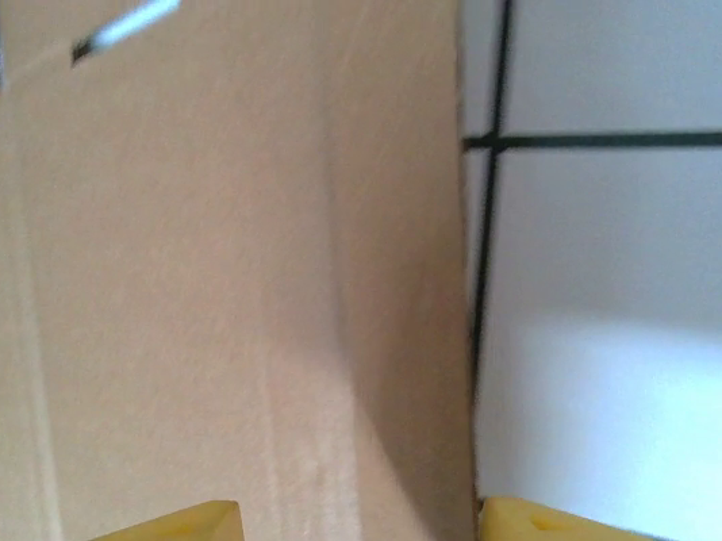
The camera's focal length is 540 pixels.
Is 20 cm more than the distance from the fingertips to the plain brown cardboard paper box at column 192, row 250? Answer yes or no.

Yes.

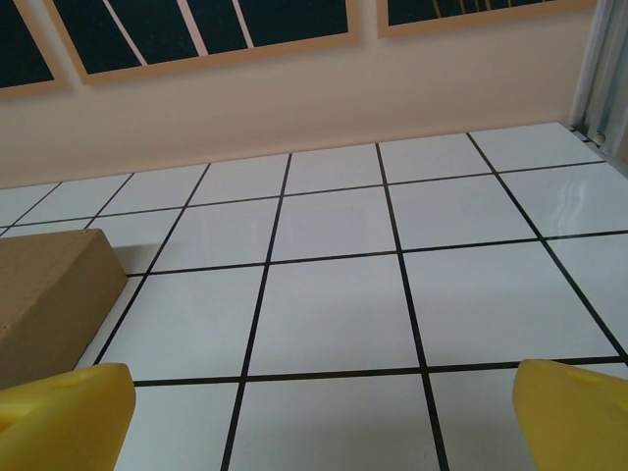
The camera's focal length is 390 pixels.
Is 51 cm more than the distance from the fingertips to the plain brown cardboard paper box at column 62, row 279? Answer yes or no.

Yes.

